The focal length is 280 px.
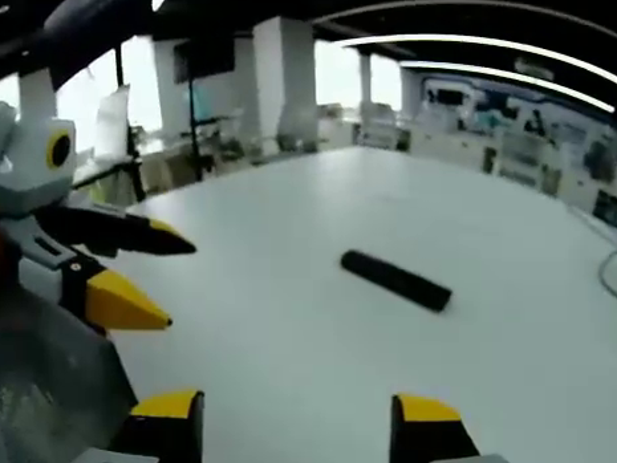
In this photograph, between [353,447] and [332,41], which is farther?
[332,41]

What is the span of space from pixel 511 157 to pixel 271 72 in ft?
9.703

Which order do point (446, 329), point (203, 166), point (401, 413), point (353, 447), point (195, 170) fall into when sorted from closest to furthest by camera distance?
1. point (401, 413)
2. point (353, 447)
3. point (446, 329)
4. point (195, 170)
5. point (203, 166)

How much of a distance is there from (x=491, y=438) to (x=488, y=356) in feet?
0.305

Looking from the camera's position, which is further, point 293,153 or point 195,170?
point 293,153

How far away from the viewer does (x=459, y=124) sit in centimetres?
260.5

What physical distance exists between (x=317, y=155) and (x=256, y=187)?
0.423 meters

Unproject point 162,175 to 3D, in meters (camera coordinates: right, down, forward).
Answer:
(-1.240, -0.504, 2.152)

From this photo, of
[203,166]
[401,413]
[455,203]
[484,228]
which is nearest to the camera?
[401,413]

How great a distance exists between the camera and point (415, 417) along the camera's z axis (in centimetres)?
7.9

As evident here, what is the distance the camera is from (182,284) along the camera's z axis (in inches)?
13.23

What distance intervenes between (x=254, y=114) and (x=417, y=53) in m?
2.944

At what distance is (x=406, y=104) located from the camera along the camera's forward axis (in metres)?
4.025

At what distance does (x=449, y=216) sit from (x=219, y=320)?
47.0cm

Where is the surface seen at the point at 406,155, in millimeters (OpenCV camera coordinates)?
(411, -322, 1100)

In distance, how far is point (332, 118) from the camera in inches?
126.65

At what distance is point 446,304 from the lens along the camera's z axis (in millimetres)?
291

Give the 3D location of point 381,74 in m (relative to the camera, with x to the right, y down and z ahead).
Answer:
(1.232, -2.634, 4.066)

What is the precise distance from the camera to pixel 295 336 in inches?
10.23

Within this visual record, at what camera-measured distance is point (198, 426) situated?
0.251 feet

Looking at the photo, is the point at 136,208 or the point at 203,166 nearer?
the point at 136,208

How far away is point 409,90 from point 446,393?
4720 millimetres

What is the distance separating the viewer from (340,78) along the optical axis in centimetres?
387.3
